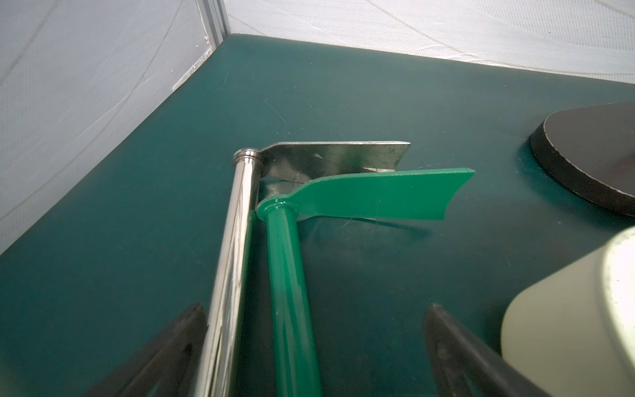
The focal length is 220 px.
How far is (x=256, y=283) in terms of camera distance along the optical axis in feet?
0.504

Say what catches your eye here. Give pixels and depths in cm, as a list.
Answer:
- steel hoe (233,241): 14.7 cm
- green hoe (288,275): 13.8 cm

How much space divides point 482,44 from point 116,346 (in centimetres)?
52.3

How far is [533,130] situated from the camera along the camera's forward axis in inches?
9.89

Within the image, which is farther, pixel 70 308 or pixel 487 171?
pixel 487 171

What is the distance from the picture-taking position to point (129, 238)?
0.173 metres

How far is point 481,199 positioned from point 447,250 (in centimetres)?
6.3

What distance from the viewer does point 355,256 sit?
0.541 feet

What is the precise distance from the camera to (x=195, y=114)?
0.877ft

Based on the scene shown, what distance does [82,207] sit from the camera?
0.621 feet

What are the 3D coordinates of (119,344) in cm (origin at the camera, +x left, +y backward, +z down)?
(11.6, -13.3, 8.6)

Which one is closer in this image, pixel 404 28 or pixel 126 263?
pixel 126 263

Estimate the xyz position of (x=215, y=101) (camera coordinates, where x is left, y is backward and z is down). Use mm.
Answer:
(126, -284, -108)

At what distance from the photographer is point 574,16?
29.6 cm

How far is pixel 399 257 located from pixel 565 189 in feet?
0.579

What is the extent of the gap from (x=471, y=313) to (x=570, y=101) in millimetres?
325

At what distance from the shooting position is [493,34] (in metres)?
0.329

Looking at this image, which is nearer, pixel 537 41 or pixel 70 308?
pixel 70 308
